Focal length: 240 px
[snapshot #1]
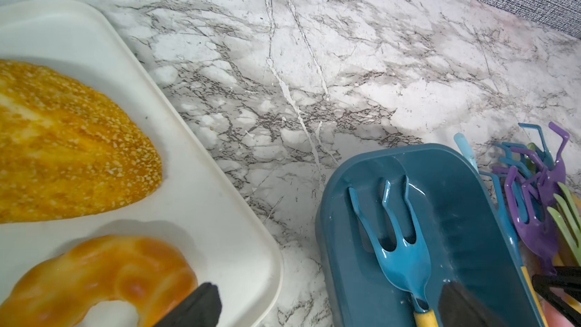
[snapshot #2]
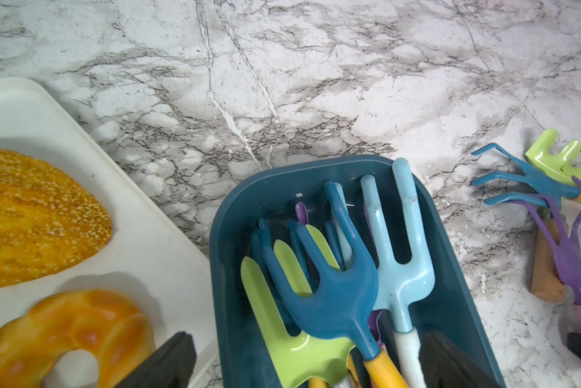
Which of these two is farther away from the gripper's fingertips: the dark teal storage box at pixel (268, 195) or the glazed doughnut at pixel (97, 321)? the glazed doughnut
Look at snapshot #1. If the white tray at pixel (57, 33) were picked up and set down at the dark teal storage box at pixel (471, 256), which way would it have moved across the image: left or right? right
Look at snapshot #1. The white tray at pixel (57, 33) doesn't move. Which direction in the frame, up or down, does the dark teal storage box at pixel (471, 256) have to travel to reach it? up
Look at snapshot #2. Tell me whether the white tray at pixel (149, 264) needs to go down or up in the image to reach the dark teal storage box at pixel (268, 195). up
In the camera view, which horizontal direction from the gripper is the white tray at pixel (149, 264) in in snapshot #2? left
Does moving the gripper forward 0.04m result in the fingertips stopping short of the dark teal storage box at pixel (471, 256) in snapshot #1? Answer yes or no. yes
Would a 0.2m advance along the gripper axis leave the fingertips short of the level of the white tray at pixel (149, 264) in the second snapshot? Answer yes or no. no
